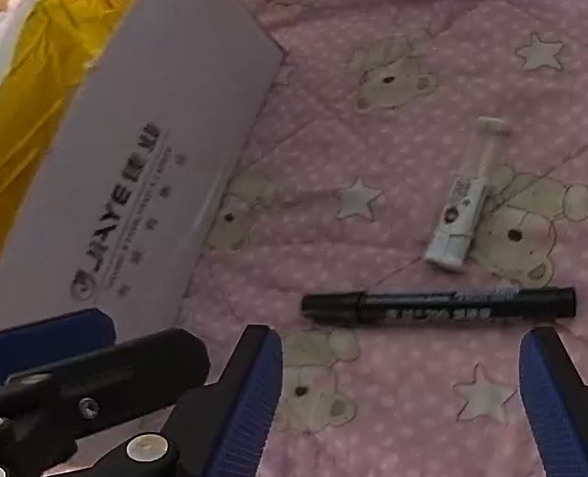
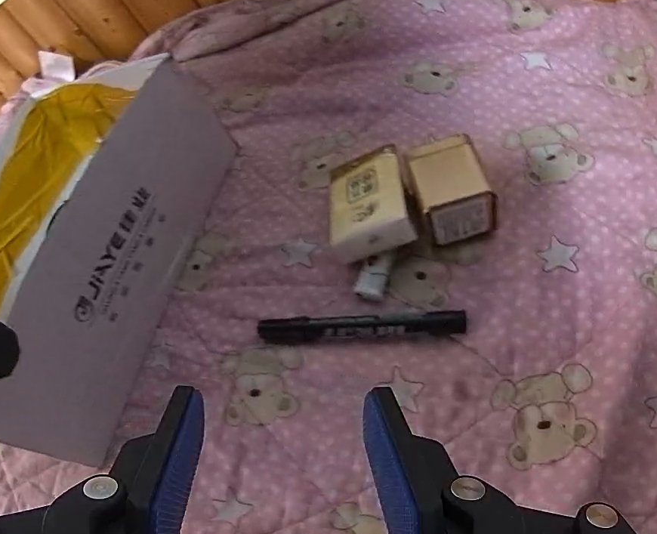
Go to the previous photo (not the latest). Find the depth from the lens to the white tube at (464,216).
0.257 m, roughly.
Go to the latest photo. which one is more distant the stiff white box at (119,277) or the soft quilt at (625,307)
The stiff white box sits farther back.
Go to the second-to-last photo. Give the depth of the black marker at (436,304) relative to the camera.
0.248 m or so.
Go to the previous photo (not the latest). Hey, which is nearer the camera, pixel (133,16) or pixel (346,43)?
It's pixel (133,16).
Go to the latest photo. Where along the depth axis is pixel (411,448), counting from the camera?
It's about 0.093 m away.
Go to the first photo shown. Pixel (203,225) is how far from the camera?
I'd estimate 0.357 m.
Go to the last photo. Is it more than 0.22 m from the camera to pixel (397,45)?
yes
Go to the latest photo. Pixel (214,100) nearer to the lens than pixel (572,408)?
no
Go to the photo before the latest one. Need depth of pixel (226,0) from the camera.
0.332 m.
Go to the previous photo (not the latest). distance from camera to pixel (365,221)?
It's about 0.297 m away.
